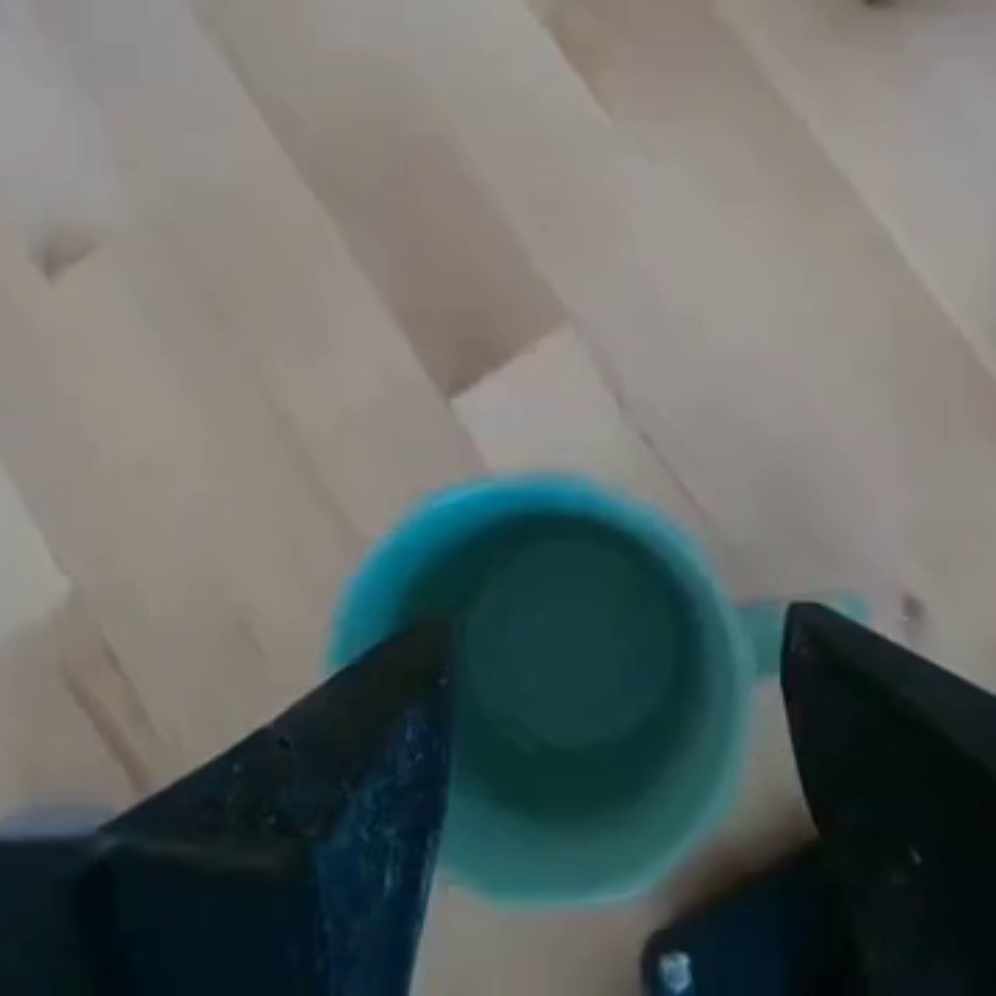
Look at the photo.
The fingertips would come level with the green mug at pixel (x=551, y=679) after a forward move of 14.3 centimeters.
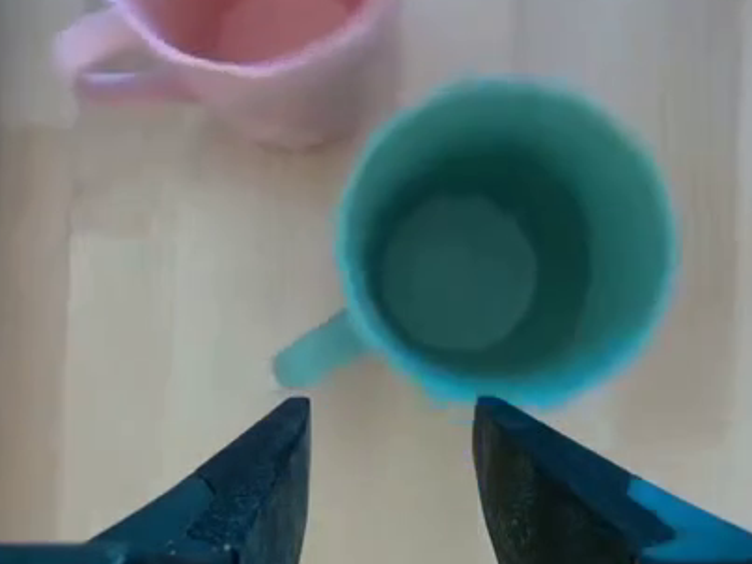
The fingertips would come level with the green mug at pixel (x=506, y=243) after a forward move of 14.6 centimeters.
